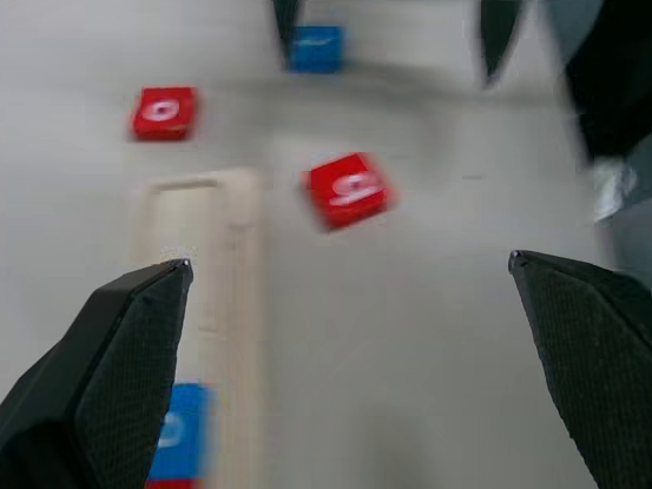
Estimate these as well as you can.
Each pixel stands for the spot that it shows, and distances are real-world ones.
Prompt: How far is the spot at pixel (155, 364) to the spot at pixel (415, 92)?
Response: Approx. 22.2 cm.

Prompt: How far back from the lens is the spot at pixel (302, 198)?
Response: Approx. 22.2 cm.

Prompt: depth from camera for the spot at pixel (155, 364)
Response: Approx. 7.9 cm.

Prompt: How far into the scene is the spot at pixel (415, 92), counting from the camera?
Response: Approx. 25.8 cm.

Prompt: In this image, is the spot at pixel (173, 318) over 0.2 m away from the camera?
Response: No.

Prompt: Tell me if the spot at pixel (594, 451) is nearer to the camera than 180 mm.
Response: Yes.

